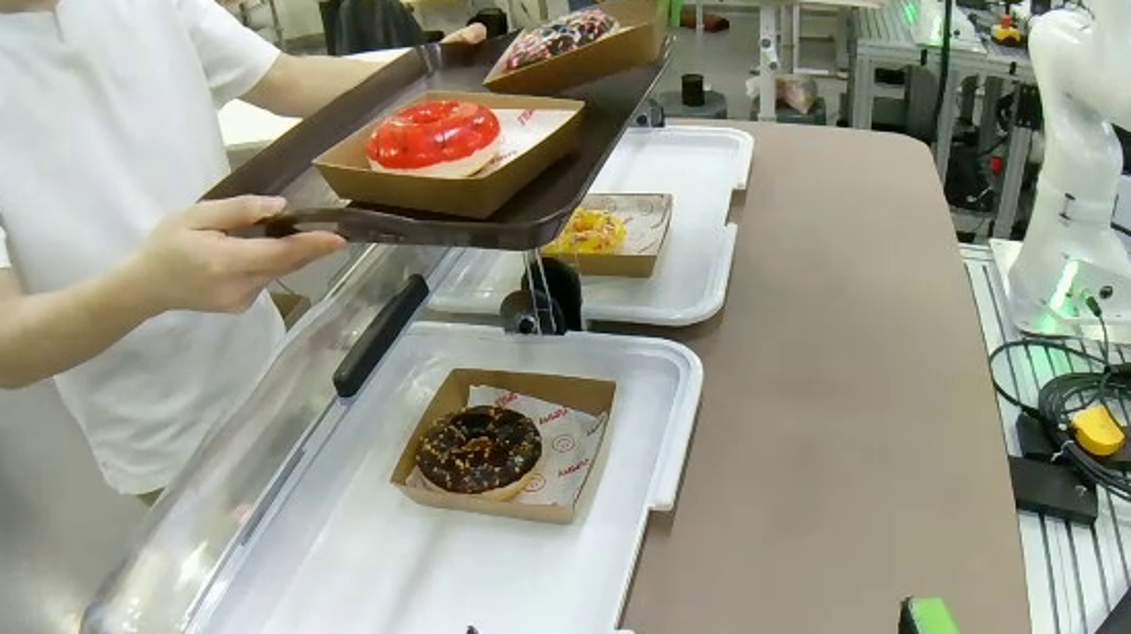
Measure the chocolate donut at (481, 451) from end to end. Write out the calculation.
Real size ≈ 8.9 cm
Edges: (421, 442), (539, 459)
Size in pixels = √((539 − 421)² + (459 − 442)²) = 119 px
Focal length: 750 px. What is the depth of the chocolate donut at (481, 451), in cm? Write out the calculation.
Distance from the camera = focal length × real size / size in pixels = 750 × 8.9 / 119 = 56.1 cm
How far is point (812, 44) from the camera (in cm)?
463.6
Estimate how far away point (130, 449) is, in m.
0.690
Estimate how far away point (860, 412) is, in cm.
59.1
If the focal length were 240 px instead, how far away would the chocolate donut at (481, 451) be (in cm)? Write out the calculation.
Distance from the camera = focal length × real size / size in pixels = 240 × 8.9 / 119 = 17.9 cm
